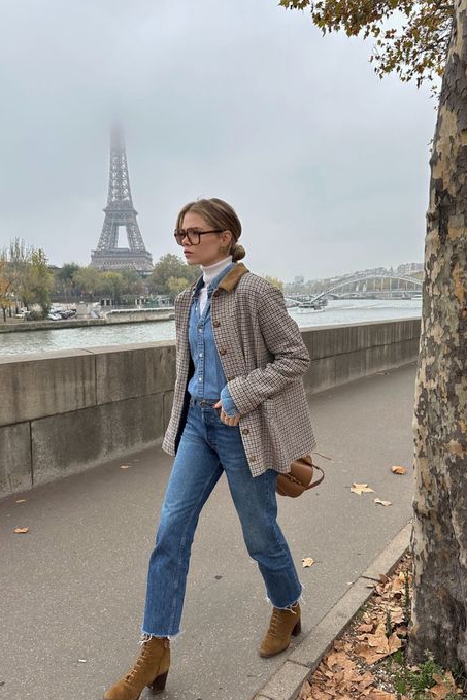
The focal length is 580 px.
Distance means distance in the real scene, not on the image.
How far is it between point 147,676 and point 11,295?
47.8 metres

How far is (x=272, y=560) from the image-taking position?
239 centimetres

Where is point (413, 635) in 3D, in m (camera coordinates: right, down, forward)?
(0.71, 1.12, 2.28)

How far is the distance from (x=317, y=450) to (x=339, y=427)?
105cm

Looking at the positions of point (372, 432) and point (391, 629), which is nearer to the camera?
point (391, 629)

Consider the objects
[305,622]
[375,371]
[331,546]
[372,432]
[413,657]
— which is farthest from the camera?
[375,371]

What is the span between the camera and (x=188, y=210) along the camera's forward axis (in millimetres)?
2282

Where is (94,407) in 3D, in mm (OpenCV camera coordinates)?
(-1207, 500, 5000)

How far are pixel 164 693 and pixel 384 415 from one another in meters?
5.59

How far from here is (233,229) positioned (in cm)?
232

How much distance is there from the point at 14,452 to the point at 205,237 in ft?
9.20

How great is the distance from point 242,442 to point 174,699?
3.34ft

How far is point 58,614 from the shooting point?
275 cm

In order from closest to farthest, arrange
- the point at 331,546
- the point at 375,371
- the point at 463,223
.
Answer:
the point at 463,223, the point at 331,546, the point at 375,371

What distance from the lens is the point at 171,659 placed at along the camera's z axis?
97.2 inches

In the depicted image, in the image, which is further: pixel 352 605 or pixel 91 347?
pixel 91 347

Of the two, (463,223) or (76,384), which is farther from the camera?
(76,384)

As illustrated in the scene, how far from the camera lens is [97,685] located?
229cm

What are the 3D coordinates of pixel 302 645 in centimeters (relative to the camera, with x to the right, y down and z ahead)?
(30, 127, 248)

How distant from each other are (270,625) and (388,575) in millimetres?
893

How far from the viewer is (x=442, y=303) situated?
202 centimetres

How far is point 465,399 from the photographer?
1.97 metres

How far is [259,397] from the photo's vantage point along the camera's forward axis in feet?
7.07
